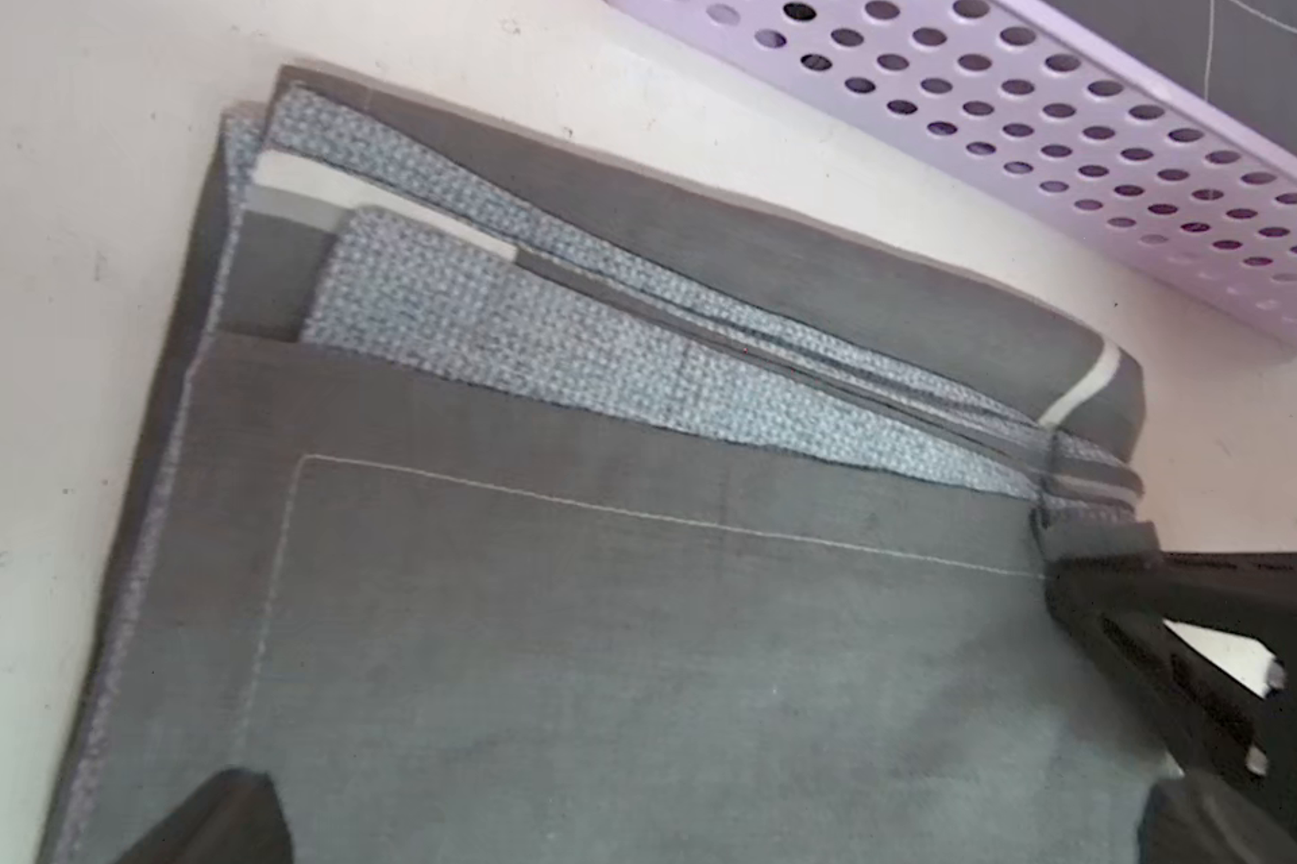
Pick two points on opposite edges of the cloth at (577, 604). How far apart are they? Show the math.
Real span ≈ 22.5 cm
Endpoints: (107, 604), (1042, 604)
Span in pixels = 1042 - 107 = 935 px
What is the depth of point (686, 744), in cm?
19.8
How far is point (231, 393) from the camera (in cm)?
18.0
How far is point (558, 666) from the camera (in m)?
0.19
